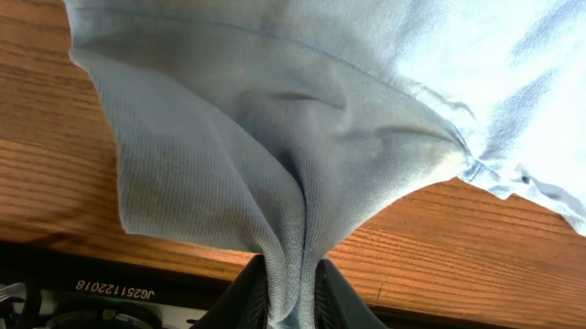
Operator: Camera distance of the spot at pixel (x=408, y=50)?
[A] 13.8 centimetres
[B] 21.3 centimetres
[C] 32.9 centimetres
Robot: A
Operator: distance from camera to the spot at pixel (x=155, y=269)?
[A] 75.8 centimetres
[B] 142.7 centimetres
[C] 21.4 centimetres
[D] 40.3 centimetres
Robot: C
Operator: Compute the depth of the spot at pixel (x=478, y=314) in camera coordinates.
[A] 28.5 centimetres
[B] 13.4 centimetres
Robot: A
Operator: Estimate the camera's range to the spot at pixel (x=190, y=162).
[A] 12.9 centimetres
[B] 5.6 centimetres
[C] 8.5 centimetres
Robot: A
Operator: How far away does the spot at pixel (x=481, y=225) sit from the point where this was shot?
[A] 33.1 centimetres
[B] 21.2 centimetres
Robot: B
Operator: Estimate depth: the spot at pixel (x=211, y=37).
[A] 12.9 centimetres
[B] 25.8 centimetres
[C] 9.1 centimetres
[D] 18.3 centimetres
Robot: A
